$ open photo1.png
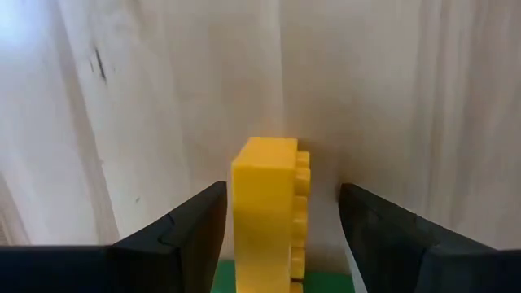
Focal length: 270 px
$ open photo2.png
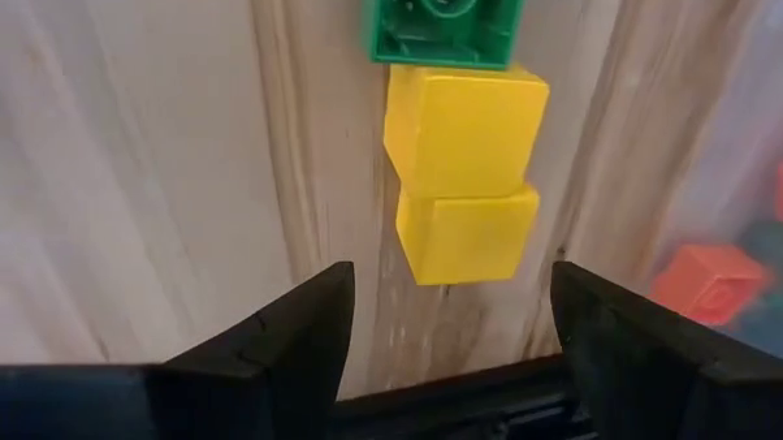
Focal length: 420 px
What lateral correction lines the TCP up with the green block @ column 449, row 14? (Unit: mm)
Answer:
left by 4 mm
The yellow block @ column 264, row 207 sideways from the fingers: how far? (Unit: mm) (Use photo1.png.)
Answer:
left by 9 mm
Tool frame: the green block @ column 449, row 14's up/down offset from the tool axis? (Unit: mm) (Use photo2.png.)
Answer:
up by 63 mm
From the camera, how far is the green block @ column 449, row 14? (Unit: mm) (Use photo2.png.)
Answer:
85 mm
